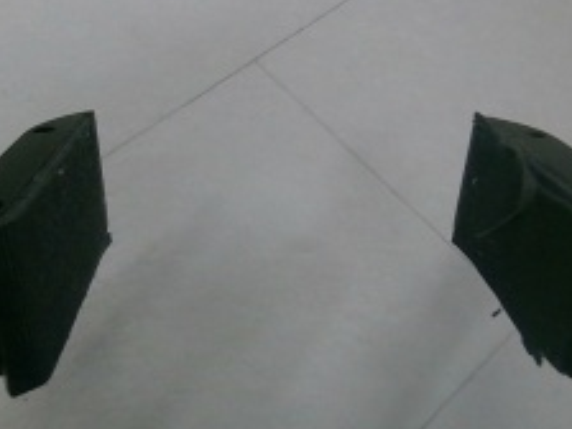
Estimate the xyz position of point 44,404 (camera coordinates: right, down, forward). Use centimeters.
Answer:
(-4.8, 3.8, 10.8)

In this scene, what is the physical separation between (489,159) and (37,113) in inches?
4.21

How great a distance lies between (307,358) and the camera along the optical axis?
0.12 metres

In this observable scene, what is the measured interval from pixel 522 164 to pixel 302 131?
62 mm

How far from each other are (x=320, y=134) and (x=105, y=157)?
2.13 inches

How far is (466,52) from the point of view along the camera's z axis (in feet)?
0.52

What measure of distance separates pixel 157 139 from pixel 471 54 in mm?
90

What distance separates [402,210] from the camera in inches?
5.31

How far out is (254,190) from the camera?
0.13 meters

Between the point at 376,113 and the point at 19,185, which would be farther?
the point at 376,113

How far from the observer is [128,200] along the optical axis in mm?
129

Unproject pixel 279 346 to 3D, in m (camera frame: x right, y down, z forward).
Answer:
(-0.002, 0.028, 0.118)

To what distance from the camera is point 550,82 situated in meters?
0.16

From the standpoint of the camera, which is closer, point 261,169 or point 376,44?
point 261,169

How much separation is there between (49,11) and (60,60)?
0.060 feet

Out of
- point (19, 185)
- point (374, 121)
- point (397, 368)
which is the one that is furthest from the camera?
point (374, 121)

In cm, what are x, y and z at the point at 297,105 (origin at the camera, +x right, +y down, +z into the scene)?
(0.3, -2.8, 14.5)

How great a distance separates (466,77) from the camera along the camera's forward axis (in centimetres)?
15.4

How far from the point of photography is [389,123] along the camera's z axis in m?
0.14

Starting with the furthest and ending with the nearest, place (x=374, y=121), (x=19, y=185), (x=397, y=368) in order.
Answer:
(x=374, y=121), (x=397, y=368), (x=19, y=185)

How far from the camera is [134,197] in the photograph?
5.10 inches

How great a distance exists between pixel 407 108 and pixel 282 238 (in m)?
0.05
